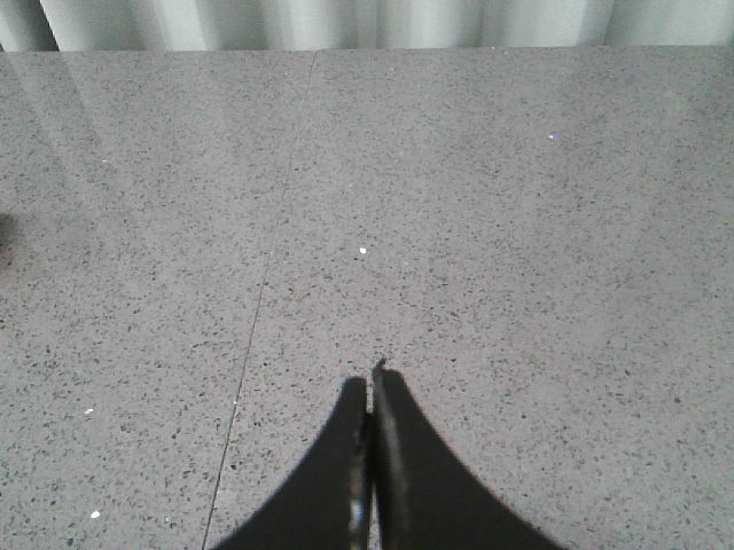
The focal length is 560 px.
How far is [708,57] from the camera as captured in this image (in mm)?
565

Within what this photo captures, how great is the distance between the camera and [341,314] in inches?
13.67

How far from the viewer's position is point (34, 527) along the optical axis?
10.42 inches

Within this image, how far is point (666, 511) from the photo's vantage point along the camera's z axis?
263mm

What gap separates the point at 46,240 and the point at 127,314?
0.341 feet

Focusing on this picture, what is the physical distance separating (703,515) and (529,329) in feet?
0.40

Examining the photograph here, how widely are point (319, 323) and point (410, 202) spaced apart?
0.423 feet

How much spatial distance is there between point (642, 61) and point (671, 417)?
15.87 inches

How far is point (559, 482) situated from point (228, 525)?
0.516ft

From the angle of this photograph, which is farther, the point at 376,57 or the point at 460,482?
the point at 376,57

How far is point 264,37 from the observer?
2.060ft

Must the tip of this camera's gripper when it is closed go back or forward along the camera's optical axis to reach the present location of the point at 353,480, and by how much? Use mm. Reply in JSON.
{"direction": "back", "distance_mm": 40}

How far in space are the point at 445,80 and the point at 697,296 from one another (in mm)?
303

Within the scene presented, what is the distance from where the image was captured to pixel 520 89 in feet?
1.74

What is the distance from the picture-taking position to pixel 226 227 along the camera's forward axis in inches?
15.98

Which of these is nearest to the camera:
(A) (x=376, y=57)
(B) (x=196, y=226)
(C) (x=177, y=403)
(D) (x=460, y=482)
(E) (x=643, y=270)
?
(D) (x=460, y=482)

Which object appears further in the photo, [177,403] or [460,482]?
[177,403]

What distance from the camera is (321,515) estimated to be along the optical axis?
6.8 cm

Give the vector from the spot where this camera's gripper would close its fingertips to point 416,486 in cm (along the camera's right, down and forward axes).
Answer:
(0.4, -0.3, -4.3)

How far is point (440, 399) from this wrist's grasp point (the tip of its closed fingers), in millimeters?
198

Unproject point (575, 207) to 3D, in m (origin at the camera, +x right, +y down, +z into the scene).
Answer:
(0.154, -0.039, 0.411)

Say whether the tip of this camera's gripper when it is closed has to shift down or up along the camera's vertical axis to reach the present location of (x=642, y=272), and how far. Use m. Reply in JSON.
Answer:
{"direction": "up", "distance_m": 0.025}

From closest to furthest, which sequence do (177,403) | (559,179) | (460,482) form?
(460,482), (177,403), (559,179)

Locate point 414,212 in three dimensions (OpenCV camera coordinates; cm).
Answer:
(3.7, -3.6, 41.2)

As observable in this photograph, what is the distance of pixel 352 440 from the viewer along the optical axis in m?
0.09

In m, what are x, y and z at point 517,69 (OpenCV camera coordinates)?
(0.152, -0.189, 0.559)

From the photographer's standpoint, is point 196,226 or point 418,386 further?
point 196,226
